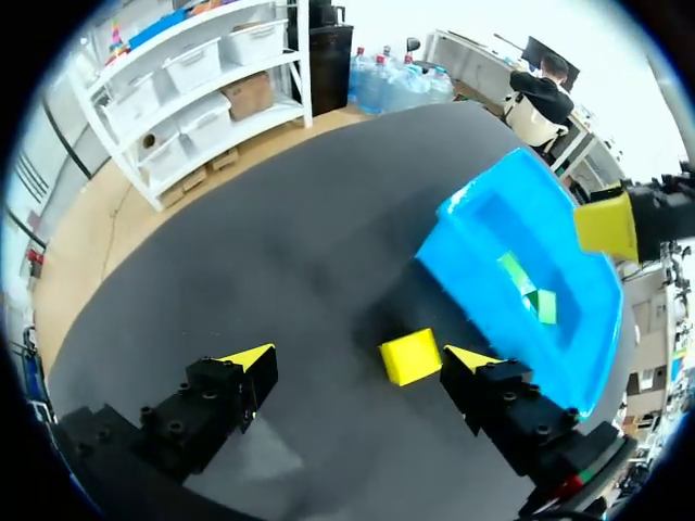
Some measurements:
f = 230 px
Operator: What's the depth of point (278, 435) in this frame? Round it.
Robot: 5 in
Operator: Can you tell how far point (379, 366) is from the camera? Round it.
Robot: 6 in
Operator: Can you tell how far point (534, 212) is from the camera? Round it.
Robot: 8 in
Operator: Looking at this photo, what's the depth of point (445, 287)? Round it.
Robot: 7 in
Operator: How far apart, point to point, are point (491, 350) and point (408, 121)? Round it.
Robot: 12 in
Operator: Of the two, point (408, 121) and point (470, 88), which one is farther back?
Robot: Point (470, 88)
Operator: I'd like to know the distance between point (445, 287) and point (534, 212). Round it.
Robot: 6 in
